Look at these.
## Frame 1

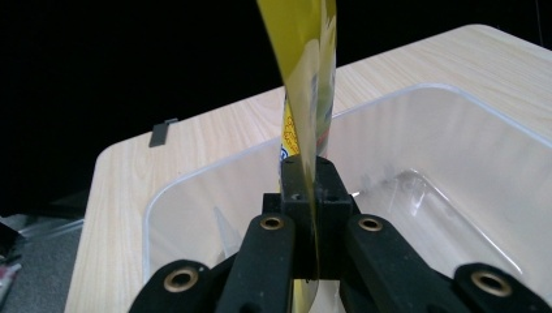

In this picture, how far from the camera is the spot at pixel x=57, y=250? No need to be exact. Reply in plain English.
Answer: The z-distance from the camera to the spot at pixel x=57, y=250 is 108cm.
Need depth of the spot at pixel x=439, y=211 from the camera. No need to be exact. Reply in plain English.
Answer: Looking through the camera, the spot at pixel x=439, y=211 is about 24cm away.
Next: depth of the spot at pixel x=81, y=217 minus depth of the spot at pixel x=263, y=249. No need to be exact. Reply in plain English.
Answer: The camera's distance to the spot at pixel x=81, y=217 is greater than its distance to the spot at pixel x=263, y=249 by 109cm.
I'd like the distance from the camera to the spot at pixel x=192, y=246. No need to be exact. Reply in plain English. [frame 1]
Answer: The estimated depth of the spot at pixel x=192, y=246 from the camera is 22cm.
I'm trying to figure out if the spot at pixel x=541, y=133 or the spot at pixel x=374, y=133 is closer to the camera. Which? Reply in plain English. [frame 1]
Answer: Comparing the spot at pixel x=541, y=133 with the spot at pixel x=374, y=133, the nearer to the camera is the spot at pixel x=374, y=133.
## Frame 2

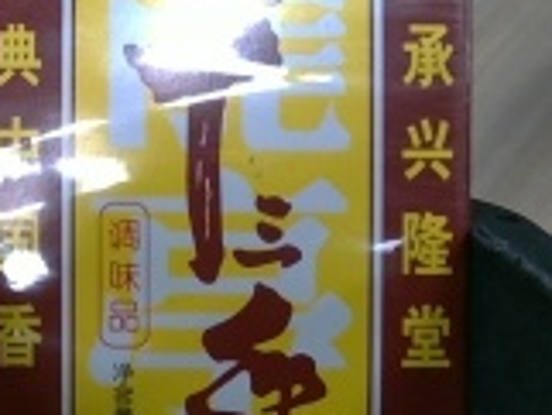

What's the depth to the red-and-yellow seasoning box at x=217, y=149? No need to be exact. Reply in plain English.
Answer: The camera is separated from the red-and-yellow seasoning box at x=217, y=149 by 8cm.
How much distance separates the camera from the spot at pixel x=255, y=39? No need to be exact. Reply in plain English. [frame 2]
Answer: The z-distance from the camera to the spot at pixel x=255, y=39 is 8cm.
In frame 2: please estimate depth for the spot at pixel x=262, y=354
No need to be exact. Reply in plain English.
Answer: The spot at pixel x=262, y=354 lies at roughly 8cm from the camera.
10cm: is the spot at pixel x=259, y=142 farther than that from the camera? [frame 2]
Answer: no
